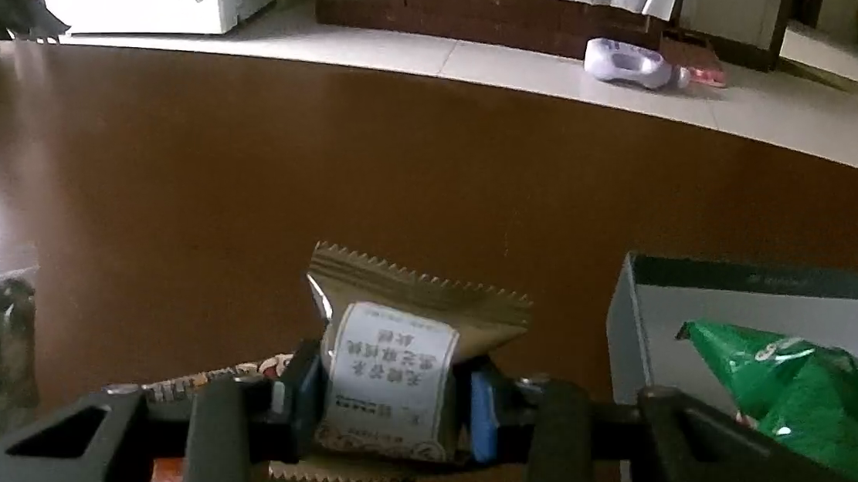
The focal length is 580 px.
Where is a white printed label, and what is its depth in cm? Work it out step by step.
Pixel: (392, 357)
Endpoints: (330, 373), (445, 386)
Size in the image = sqrt((445 - 330)^2 + (386 - 373)^2) = 116 px
True size: about 2.5 cm
Depth = focal length * true size / size in the image = 580 * 2.5 / 116 = 12.5 cm
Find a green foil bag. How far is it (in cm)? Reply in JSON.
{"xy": [817, 399], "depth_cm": 13.6}
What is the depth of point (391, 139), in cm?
42.2
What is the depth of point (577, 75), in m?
1.804
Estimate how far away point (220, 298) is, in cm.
29.2
